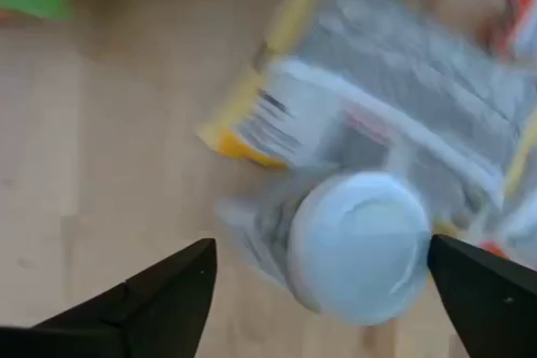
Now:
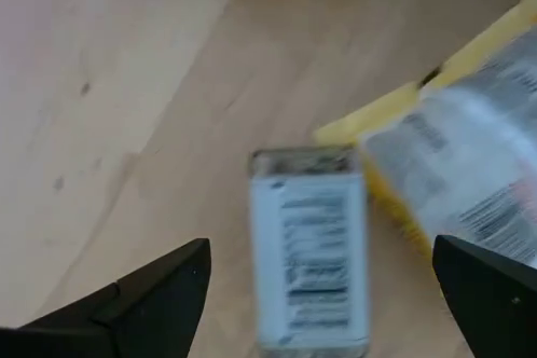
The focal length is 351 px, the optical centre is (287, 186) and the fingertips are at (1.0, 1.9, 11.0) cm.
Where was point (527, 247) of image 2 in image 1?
[375, 155]
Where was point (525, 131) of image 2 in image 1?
[336, 72]
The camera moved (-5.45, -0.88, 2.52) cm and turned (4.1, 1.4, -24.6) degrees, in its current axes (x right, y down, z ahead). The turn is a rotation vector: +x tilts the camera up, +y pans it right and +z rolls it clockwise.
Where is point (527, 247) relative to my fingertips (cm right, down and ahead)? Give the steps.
In image 1: (375, 155)
Lens distortion: small
Without the rotation = (375, 155) rotated by (-4.1, -1.4, 24.6) degrees = (366, 217)
Disparity in x = 366 - 527 = -161 px
Pixels from centre = 366 - 287 = 79 px
Depth = (focal length · move right - pixels from centre · move ahead) / disparity = (351 · (-5.45) - 79 · 2.52) / (-161) = (-1912.95 - 199.08) / (-161) = -2112.03 / (-161) = 13.1 cm
Right of the camera = (x - centre x) · depth / focal length = (527 - 287) · 13.1 / 351 = 9.0 cm
Down from the camera = (y - centre y) · depth / focal length = (247 - 186) · 13.1 / 351 = 2.3 cm
From the fingertips = (right, down, depth) - fingertips = (9.0, 2.3, 13.1) - (1.0, 1.9, 11.0) = (8.0, 0.4, 2.1) cm
Would closing now pinch that exact spot? no
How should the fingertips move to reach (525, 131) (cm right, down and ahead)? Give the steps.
In image 1: (336, 72)
Lens distortion: small
Without the rotation = (336, 72) rotated by (-4.1, -1.4, 24.6) degrees = (364, 127)
Disparity in x = 364 - 525 = -161 px
Pixels from centre = 364 - 287 = 77 px
Depth = (focal length · move right - pixels from centre · move ahead) / disparity = (351 · (-5.45) - 77 · 2.52) / (-161) = (-1912.95 - 194.04) / (-161) = -2106.99 / (-161) = 13.1 cm
Right of the camera ≈ 9.1 cm
Down from the camera ≈ -2.1 cm
From the fingertips = (right, down, depth) - fingertips = (9.1, -2.1, 13.1) - (1.0, 1.9, 11.0) = (8.1, -4.0, 2.1) cm
Would closing now pinch that exact spot? no
